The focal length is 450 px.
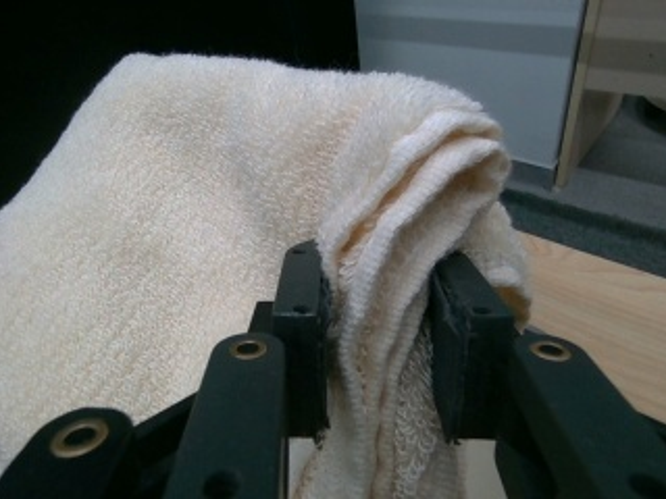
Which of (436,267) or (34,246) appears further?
(34,246)

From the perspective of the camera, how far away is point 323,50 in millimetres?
982

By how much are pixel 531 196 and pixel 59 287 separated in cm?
145.9

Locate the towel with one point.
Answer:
(207, 231)

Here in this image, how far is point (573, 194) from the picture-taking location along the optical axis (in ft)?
4.466

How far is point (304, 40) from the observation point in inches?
36.74

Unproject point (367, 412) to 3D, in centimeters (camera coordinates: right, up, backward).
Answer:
(0.6, -3.0, -8.3)

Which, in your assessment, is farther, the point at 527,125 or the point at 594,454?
the point at 527,125

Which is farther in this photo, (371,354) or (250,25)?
(250,25)

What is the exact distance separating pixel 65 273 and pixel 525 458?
0.406ft

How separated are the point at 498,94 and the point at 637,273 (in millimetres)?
1085

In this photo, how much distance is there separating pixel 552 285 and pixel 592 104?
1213 millimetres

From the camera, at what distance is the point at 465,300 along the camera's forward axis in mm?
76

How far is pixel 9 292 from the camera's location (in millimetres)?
127

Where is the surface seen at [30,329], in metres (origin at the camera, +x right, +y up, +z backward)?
(-0.080, -0.021, -0.119)

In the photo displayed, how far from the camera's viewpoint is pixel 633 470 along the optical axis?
0.047 m

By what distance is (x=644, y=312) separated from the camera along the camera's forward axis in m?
0.356

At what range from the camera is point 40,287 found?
12.7 centimetres
